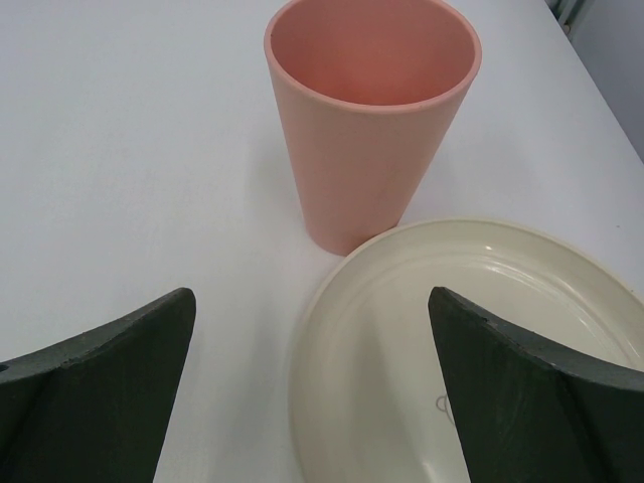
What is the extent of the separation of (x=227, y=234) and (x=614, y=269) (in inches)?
9.86

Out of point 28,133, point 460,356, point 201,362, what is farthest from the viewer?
point 28,133

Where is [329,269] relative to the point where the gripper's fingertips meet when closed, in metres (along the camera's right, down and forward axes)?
(0.009, -0.005, 0.099)

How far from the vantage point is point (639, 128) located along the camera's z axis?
0.351 meters

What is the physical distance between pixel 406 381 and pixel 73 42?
0.426 meters

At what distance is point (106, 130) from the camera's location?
0.312 m

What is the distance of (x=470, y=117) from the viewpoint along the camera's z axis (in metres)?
0.325

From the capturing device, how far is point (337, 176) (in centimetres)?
18.1

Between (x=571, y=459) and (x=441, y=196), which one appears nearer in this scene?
(x=571, y=459)

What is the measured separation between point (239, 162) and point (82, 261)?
0.125m

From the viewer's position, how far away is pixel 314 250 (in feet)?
0.838

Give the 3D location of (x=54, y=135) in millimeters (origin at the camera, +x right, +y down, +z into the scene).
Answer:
(-211, -87, 308)

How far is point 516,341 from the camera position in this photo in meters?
0.095

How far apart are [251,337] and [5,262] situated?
0.548 feet

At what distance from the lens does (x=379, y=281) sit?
234 millimetres

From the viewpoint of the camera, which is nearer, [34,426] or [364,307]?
[34,426]

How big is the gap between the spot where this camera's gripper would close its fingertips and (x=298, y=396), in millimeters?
81

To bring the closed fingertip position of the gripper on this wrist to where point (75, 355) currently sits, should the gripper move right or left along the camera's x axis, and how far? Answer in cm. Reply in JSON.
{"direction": "left", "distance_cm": 4.9}

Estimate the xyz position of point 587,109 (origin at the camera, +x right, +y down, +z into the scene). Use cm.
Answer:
(22.6, -11.5, 33.1)

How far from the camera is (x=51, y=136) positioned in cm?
30.8

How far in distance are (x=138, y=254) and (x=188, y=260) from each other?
0.110ft

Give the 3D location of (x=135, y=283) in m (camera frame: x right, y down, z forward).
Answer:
(-0.114, 0.023, 0.240)

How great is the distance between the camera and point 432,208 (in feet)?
0.899

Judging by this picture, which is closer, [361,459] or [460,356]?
[460,356]

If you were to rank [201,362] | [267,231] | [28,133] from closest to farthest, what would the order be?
[201,362], [267,231], [28,133]

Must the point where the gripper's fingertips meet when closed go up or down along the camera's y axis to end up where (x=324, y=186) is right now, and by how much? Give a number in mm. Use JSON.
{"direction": "up", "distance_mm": 49}

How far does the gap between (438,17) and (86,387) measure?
0.625 ft
